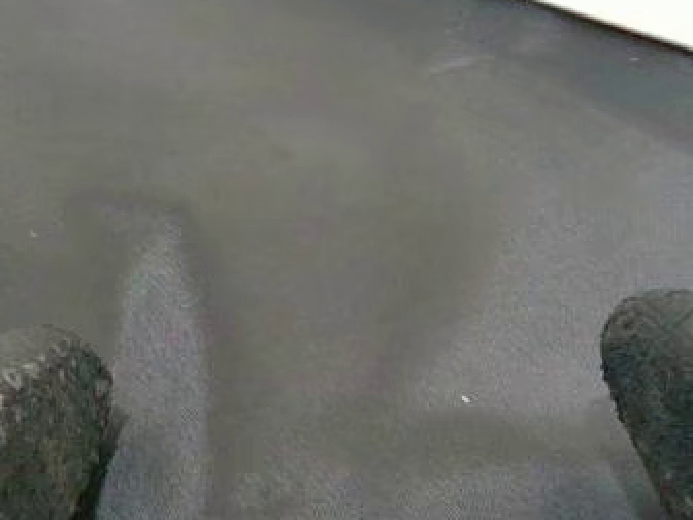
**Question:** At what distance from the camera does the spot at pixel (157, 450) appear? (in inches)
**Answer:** about 4.3 inches

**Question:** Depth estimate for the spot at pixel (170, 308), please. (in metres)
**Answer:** about 0.130 metres

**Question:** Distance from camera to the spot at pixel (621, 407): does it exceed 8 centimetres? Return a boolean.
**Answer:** true

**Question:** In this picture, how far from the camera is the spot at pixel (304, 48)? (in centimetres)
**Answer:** about 19.0 centimetres

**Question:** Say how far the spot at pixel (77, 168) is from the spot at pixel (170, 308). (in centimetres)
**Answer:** about 4.0 centimetres

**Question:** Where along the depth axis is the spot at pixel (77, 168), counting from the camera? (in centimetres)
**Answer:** about 15.2 centimetres

